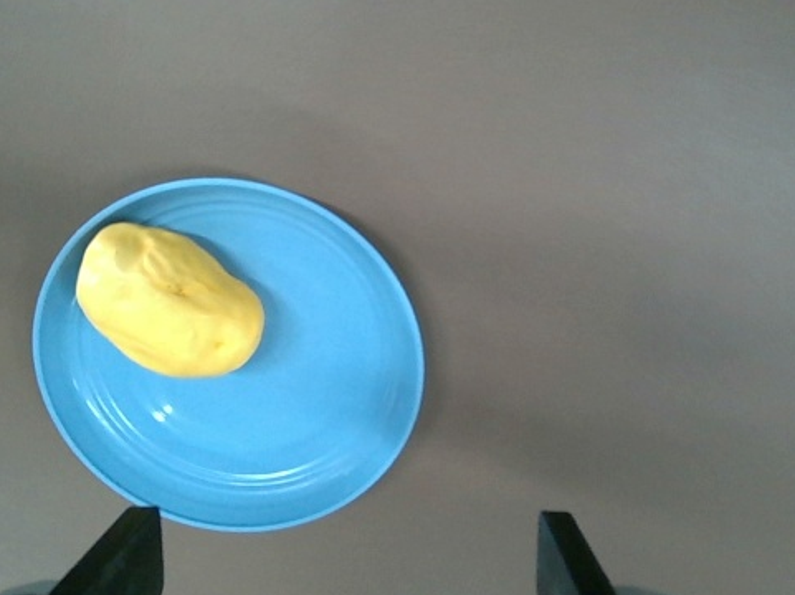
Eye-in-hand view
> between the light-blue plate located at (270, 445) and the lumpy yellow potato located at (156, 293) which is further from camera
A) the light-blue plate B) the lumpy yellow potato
A
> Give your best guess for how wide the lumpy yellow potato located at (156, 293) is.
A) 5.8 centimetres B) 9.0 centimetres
A
